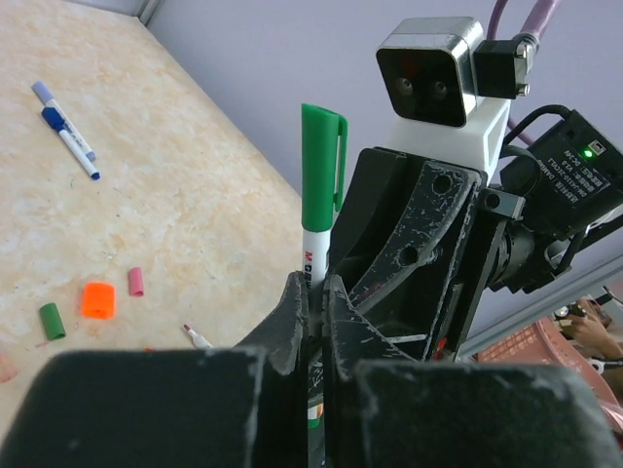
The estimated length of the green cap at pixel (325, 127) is 3.9 centimetres.
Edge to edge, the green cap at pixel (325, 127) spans 1.4 centimetres.
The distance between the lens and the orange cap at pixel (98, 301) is 35.3 centimetres.
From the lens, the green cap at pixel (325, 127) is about 11.3 centimetres away.
